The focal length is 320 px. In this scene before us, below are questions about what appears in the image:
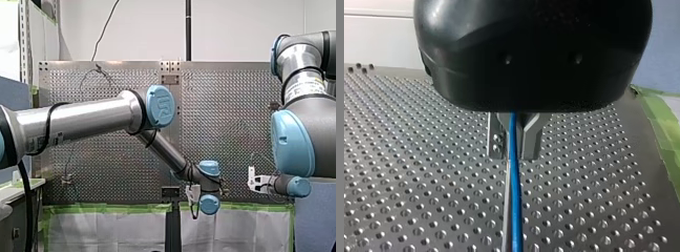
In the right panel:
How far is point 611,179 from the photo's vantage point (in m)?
0.35

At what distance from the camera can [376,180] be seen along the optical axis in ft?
1.09

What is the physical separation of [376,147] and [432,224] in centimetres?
15.7

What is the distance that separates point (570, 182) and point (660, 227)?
94mm

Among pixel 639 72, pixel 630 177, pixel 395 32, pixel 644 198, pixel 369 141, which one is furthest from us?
pixel 395 32

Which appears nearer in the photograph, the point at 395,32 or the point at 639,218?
the point at 639,218

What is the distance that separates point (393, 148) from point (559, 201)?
212mm

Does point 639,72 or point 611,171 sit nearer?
point 611,171

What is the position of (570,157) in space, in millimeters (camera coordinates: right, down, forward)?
(71, 38, 391)

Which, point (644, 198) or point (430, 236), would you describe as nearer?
point (430, 236)

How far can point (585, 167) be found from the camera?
1.229ft

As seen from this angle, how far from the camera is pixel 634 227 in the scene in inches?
11.46

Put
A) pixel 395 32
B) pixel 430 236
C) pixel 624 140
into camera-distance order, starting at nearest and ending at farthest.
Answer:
pixel 430 236, pixel 624 140, pixel 395 32

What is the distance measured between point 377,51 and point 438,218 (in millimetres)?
1017

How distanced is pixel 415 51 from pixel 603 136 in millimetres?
877

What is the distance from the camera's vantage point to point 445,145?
1.317ft

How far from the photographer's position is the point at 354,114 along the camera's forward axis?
1.542 feet

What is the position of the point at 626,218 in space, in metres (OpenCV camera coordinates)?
(0.107, 0.086, 0.302)

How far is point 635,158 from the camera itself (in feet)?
1.30

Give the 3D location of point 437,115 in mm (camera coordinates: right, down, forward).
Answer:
(-113, -15, 476)

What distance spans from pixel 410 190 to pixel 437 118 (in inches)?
6.64

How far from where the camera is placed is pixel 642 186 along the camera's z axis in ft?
1.14

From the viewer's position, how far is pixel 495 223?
28.6 cm
